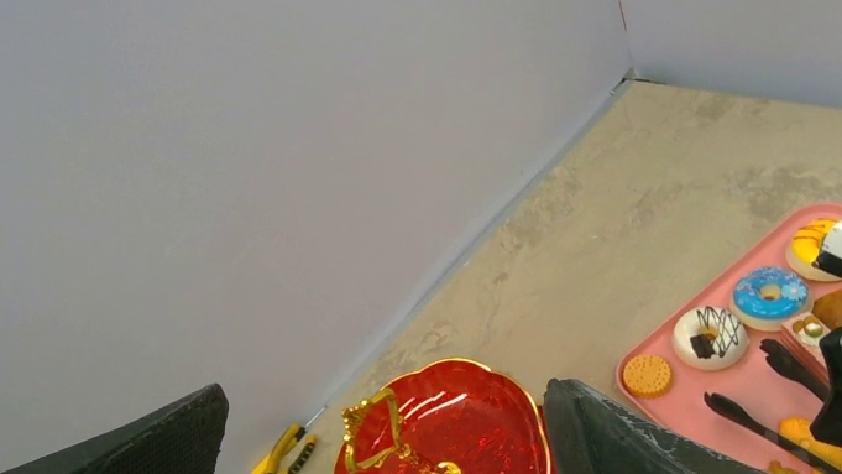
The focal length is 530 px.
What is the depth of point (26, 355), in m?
0.544
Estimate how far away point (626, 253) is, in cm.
66.5
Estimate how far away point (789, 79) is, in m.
0.694
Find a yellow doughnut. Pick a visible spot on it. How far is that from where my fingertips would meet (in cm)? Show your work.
Where the fingertips would meet: pixel (394, 392), depth: about 14.8 cm
Yellow doughnut: pixel (805, 244), depth: about 53.1 cm
Ahead = object depth - fingertip depth = 53.1 - 14.8 = 38.3 cm
Right of the fingertips: about 39.5 cm
Down from the fingertips: about -8.3 cm
Total distance = sqrt(ahead^2 + right^2 + down^2) = sqrt(38.3^2 + 39.5^2 + (-8.3)^2) = 55.6 cm
